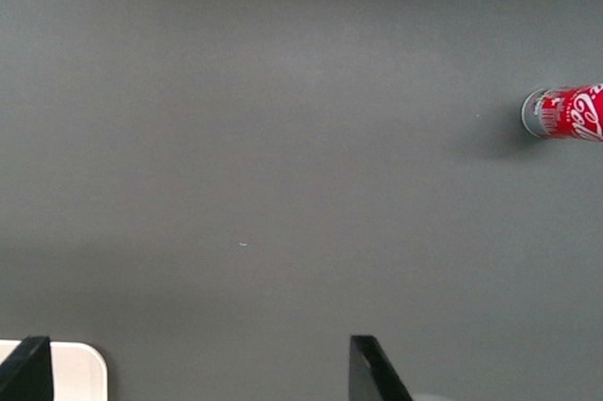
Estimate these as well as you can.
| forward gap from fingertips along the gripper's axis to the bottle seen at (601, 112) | 0.267 meters |
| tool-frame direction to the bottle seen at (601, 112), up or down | up |
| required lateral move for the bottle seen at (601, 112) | right |
